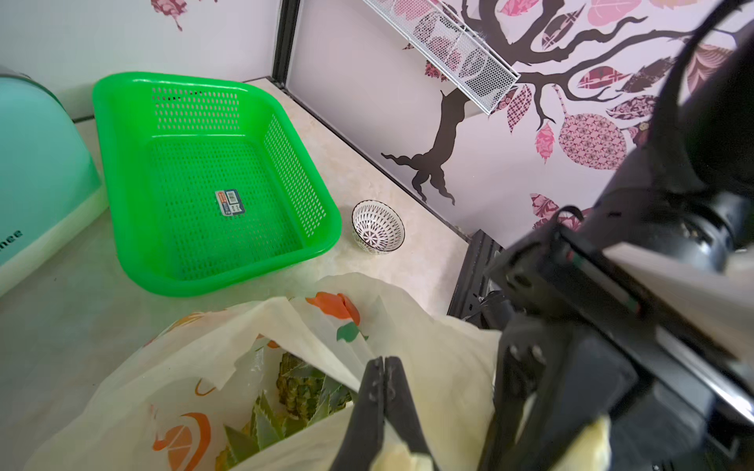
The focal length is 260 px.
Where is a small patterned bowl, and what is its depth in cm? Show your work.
Position in the image: (378, 224)
Edges: (378, 201), (378, 254)
Apparent span = 254 - 201 = 53 px
Actual span ≈ 10.4 cm
Depth = focal length · actual span / apparent span = 260 · 10.4 / 53 = 51.0 cm
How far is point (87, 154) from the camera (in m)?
0.316
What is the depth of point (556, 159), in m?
0.588
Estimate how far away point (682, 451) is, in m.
0.089
